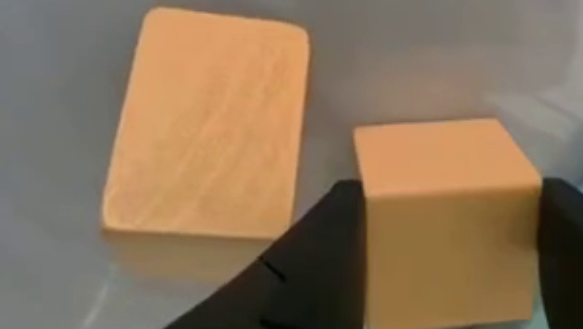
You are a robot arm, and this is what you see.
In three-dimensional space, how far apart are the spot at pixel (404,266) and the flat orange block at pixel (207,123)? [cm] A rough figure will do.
A straight line from the spot at pixel (404,266) to the flat orange block at pixel (207,123) would be 4 centimeters long.
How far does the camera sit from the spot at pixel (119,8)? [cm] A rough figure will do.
The spot at pixel (119,8) has a depth from the camera of 12 centimeters.
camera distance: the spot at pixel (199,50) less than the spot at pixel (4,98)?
yes
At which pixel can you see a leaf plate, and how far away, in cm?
I can't tell, because I don't see any leaf plate.
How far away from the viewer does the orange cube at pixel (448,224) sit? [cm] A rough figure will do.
From the lens, the orange cube at pixel (448,224) is about 10 centimeters away.
